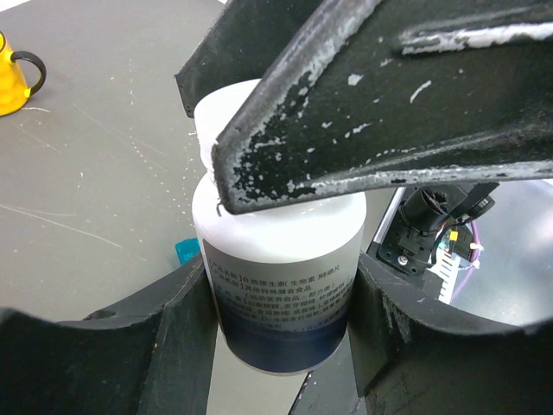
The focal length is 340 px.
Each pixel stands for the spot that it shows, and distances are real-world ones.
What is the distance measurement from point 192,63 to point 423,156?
6.8 cm

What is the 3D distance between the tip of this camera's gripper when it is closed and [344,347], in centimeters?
30.1

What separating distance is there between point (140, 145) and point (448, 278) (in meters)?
0.480

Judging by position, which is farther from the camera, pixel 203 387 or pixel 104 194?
pixel 104 194

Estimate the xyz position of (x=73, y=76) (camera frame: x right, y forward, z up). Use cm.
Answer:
(-32.4, 52.0, 20.5)

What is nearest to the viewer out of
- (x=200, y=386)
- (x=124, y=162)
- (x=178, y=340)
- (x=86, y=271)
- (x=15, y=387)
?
(x=15, y=387)

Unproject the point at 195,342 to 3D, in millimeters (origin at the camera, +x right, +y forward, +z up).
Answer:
(-25, 98, -39)

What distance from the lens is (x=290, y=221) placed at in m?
0.081

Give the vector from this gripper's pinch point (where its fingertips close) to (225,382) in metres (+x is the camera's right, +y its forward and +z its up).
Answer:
(-0.059, 0.207, -0.166)

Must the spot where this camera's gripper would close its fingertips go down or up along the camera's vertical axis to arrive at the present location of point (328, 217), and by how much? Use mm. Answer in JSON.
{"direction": "up", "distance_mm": 17}

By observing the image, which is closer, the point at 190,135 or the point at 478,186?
the point at 478,186

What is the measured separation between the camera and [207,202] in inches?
3.47

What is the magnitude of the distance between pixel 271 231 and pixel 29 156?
48.7cm

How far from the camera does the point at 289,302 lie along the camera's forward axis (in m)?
0.091

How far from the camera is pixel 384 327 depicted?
86 mm

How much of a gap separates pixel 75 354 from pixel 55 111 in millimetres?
549

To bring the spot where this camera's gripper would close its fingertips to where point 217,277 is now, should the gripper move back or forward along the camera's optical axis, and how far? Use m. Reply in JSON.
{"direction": "back", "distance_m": 0.053}

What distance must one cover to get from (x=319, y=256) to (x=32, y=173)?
18.77 inches

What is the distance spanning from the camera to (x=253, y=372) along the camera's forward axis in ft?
1.206

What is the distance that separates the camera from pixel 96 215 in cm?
41.6

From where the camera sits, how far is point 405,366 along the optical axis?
0.236ft

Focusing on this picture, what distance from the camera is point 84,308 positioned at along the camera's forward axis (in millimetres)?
362

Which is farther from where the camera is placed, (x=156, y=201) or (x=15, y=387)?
(x=156, y=201)

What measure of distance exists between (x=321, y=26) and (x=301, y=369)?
0.342ft

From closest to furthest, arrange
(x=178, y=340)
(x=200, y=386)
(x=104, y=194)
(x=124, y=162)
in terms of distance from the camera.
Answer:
(x=178, y=340)
(x=200, y=386)
(x=104, y=194)
(x=124, y=162)

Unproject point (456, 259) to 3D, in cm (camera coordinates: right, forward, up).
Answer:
(26.3, 50.1, -7.7)

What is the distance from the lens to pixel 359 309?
0.371 feet
